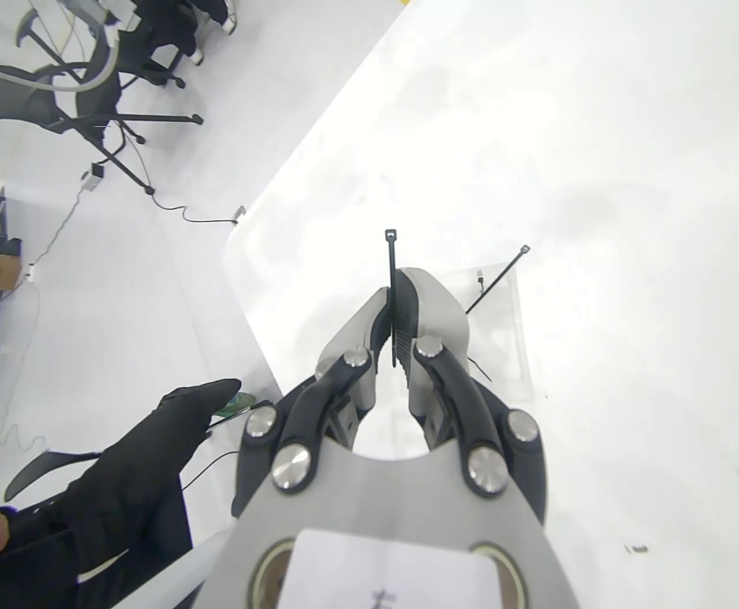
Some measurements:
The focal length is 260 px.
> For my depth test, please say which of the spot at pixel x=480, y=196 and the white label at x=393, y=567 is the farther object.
spot at pixel x=480, y=196
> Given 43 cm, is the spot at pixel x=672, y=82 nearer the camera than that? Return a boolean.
true
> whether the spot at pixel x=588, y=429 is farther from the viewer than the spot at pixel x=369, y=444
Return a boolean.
false
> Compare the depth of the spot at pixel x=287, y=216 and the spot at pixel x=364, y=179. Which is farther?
spot at pixel x=287, y=216
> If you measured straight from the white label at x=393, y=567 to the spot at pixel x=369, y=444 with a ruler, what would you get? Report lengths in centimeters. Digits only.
22.8
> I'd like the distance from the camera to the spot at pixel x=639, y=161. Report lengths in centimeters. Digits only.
18.5
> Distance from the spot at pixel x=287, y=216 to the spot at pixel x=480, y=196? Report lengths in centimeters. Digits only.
23.3
